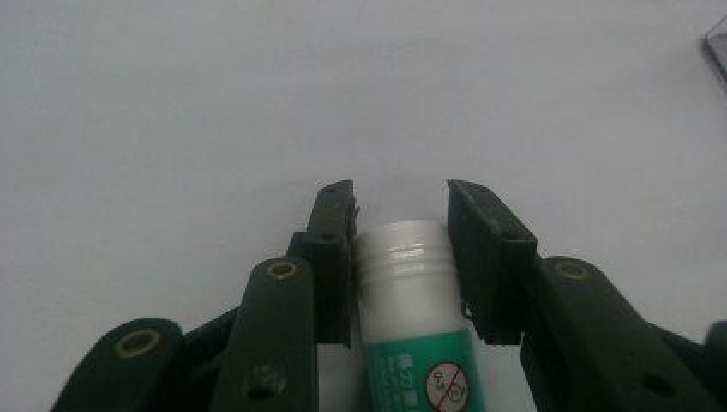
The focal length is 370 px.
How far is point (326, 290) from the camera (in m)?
0.074
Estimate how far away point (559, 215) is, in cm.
11.8
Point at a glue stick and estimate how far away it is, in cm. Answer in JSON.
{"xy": [415, 332], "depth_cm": 7.3}
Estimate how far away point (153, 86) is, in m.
0.133
